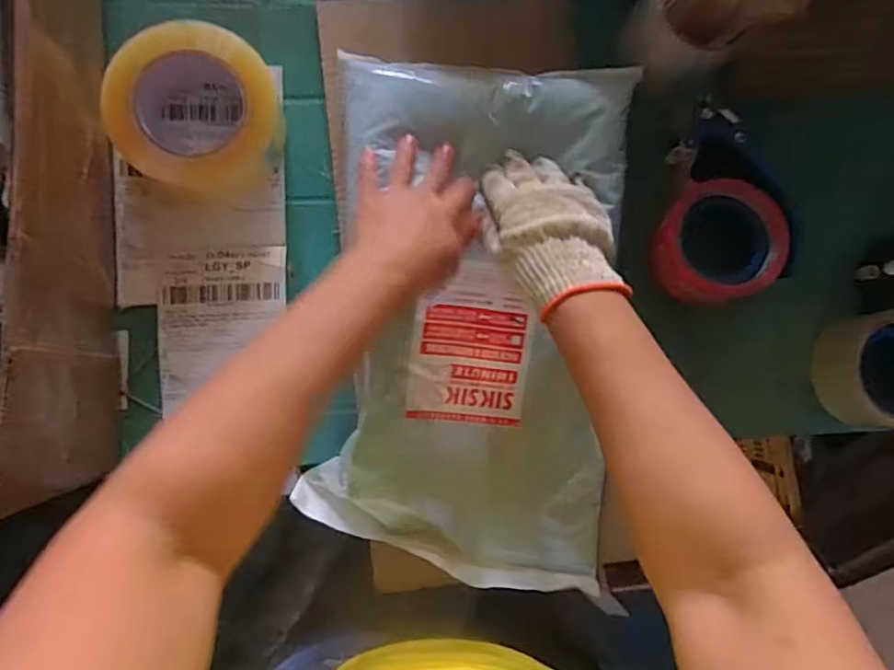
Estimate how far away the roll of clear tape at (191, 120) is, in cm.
47.4
